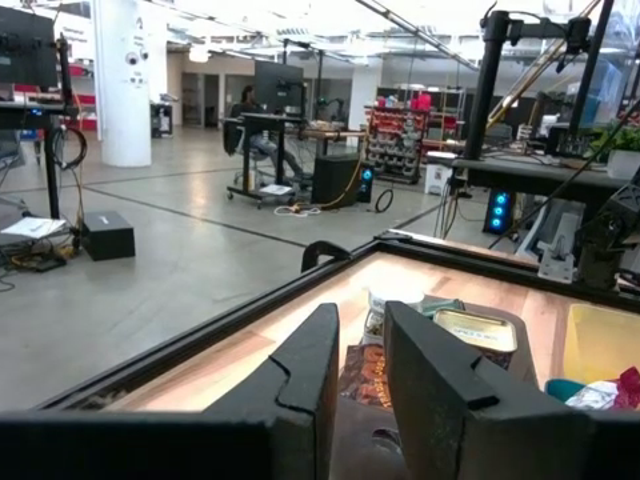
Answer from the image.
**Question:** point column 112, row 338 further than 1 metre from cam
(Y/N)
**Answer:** Y

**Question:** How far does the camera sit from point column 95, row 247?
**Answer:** 279.7 centimetres.

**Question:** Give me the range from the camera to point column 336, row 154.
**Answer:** 532.8 centimetres, roughly.

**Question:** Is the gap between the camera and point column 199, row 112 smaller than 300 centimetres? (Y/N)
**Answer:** N

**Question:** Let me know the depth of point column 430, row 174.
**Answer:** The depth is 553.7 centimetres.

